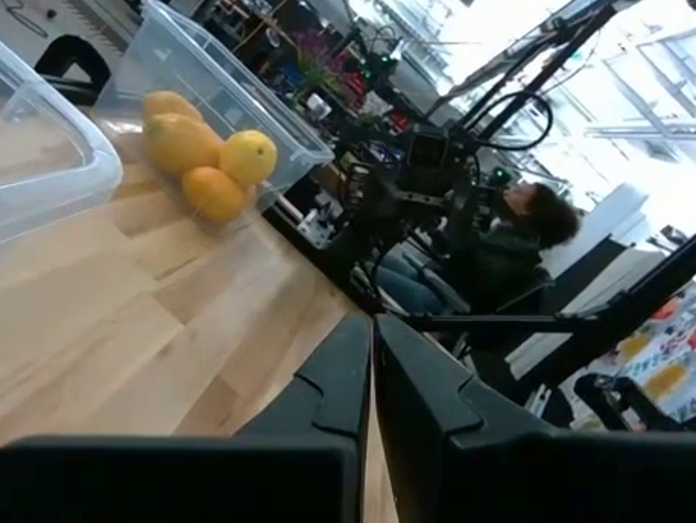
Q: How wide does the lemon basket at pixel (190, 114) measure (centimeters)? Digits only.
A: 22.5
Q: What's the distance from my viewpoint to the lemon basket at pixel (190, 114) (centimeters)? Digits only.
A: 53.2
